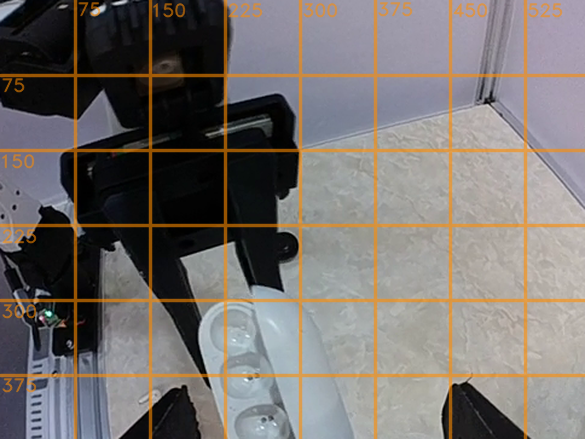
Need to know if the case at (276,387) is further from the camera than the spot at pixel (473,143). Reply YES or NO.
NO
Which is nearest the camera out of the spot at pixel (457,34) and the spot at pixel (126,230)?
spot at pixel (126,230)
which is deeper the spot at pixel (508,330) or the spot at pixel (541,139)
spot at pixel (541,139)
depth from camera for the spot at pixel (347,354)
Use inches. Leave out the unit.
17.4
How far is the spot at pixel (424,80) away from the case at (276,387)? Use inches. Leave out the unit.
27.0
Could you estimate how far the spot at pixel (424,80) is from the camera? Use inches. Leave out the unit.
26.9
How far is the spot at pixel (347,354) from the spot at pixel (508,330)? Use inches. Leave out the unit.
7.5
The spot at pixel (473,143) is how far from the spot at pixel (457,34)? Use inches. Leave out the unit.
7.7
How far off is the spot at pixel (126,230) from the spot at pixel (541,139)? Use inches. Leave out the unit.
27.6
